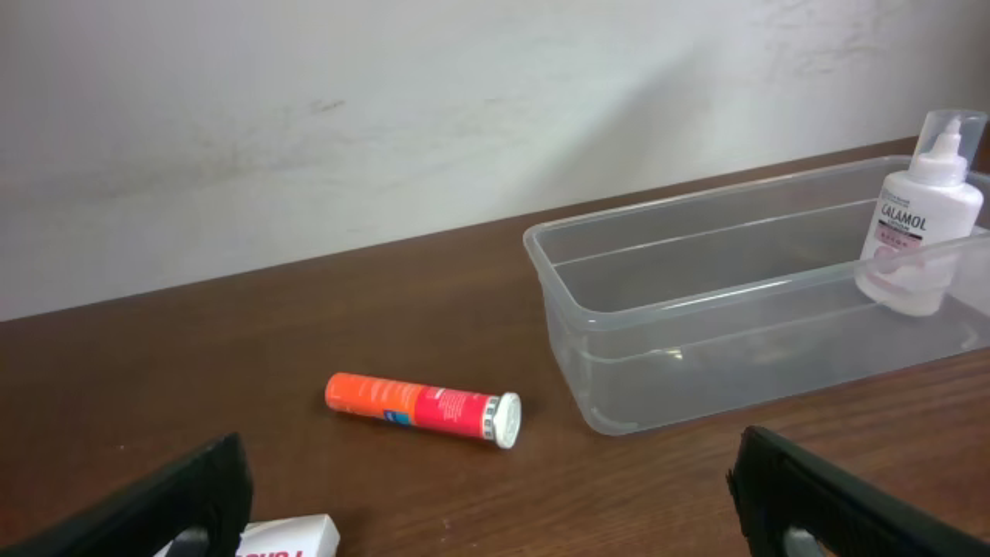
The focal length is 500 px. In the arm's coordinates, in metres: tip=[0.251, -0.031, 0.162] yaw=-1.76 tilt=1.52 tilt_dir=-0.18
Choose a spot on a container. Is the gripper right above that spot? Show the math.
Container: at (713, 317)
Where the gripper would land: below the image
Gap right in the image ≈ 0.106 m
Gap up in the image ≈ 0.158 m
Image right, in the arm's axes = (cos(yaw), sin(yaw)) = (cos(-1.76), sin(-1.76)) = (-0.188, -0.982)
Image up, in the arm's axes = (-sin(yaw), cos(yaw)) = (0.982, -0.188)
Move = gap right × image right + gap up × image up = 0.106 × (-0.188, -0.982) + 0.158 × (0.982, -0.188) = (0.135, -0.134) m
New position = tip + move = (0.251, -0.031) + (0.135, -0.134) = (0.386, -0.165) m
Length of the move = √(0.135² + (-0.134)²) = 0.190 m
Lined up (within 0.02 m)? 0.190 ≥ 0.02, so no
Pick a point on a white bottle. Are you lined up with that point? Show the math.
White bottle: at (930, 203)
Where the gripper would land: below the image
Gap right in the image ≈ 0.276 m
Gap up in the image ≈ 0.242 m
Image right, in the arm's axes = (cos(yaw), sin(yaw)) = (cos(-1.76), sin(-1.76)) = (-0.188, -0.982)
Image up, in the arm's axes = (-sin(yaw), cos(yaw)) = (0.982, -0.188)
Move = gap right × image right + gap up × image up = 0.276 × (-0.188, -0.982) + 0.242 × (0.982, -0.188) = (0.186, -0.317) m
New position = tip + move = (0.251, -0.031) + (0.186, -0.317) = (0.437, -0.348) m
Length of the move = √(0.186² + (-0.317)²) = 0.368 m
Lined up (within 0.02 m)? 0.368 ≥ 0.02, so no
